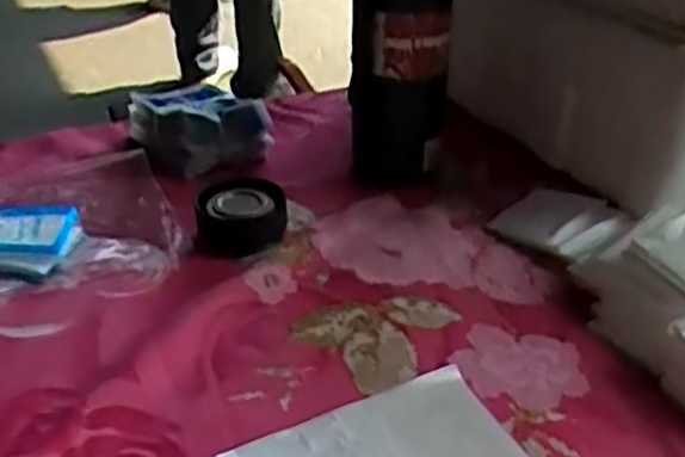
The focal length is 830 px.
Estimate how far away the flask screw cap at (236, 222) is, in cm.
62.7
